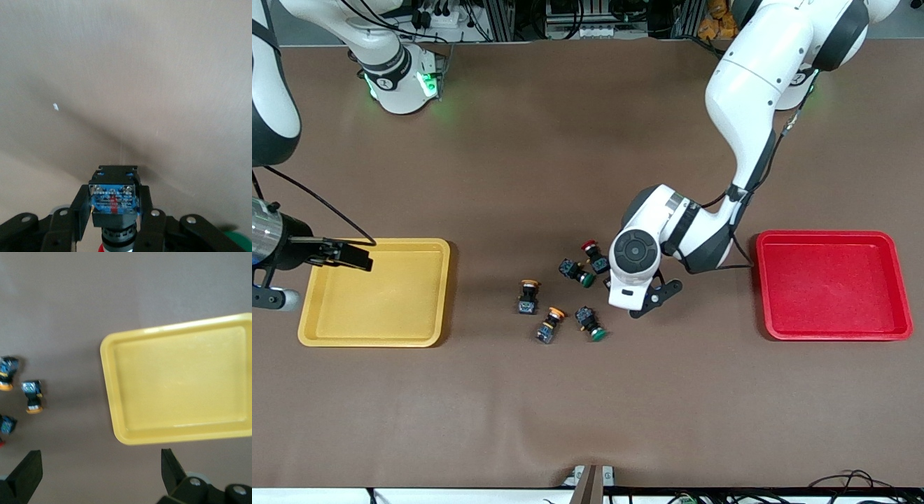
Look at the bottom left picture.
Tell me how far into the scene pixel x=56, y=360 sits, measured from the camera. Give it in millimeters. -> 485 millimeters.
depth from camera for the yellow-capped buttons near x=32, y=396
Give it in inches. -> About 19.0 inches from the camera.
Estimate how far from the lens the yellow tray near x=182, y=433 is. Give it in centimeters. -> That's 47.8 centimeters.
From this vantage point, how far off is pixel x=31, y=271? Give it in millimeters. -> Its depth is about 442 millimeters.
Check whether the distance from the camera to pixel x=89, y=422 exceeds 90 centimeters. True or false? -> false
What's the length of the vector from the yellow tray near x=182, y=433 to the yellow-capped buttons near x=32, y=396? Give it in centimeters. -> I get 36.8 centimeters.
